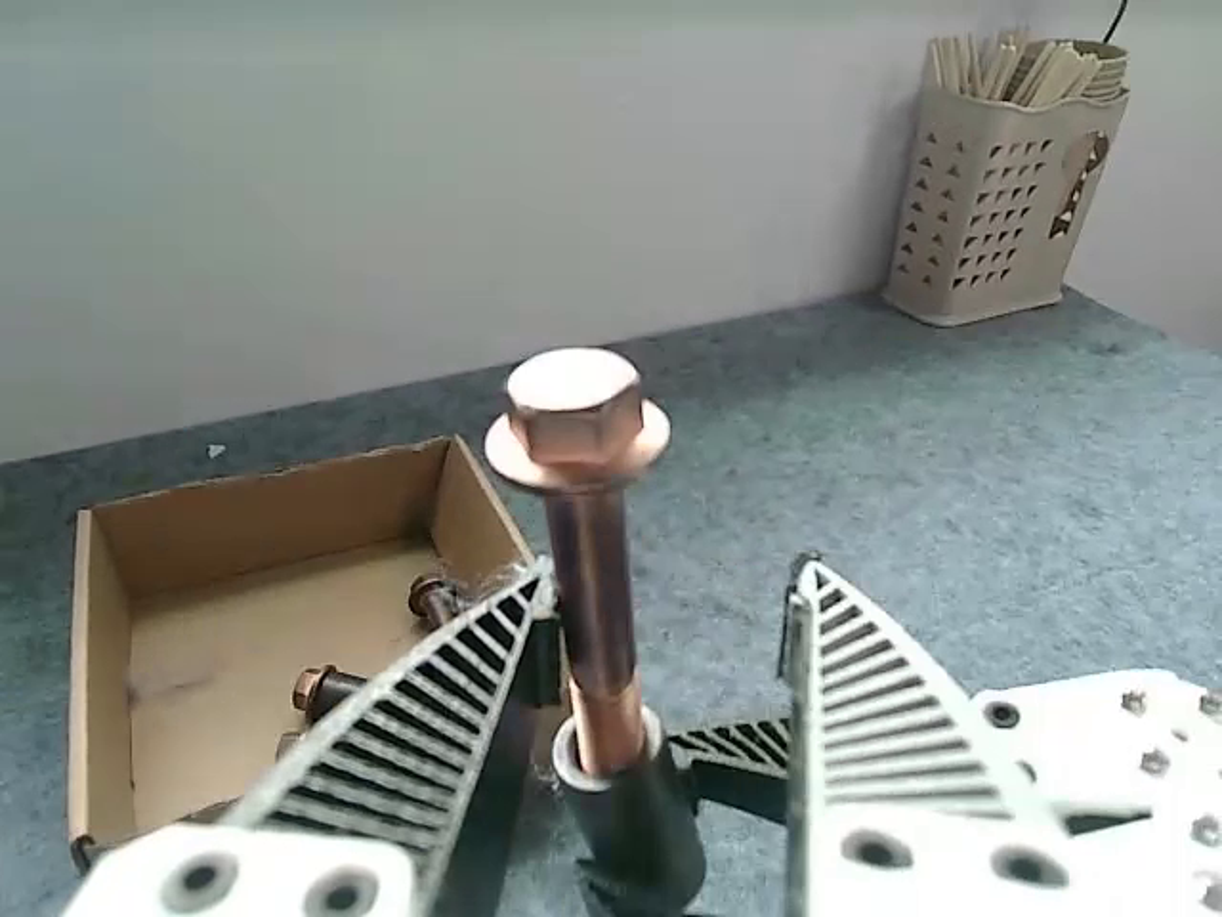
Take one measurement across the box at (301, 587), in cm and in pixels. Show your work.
Actual size ≈ 15.7 cm
Edges: (71, 694), (497, 497)
Size in pixels = sqrt((497 - 71)^2 + (694 - 497)^2) = 469 px
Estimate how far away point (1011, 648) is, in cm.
36.8
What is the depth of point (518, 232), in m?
0.51
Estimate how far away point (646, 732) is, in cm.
13.4
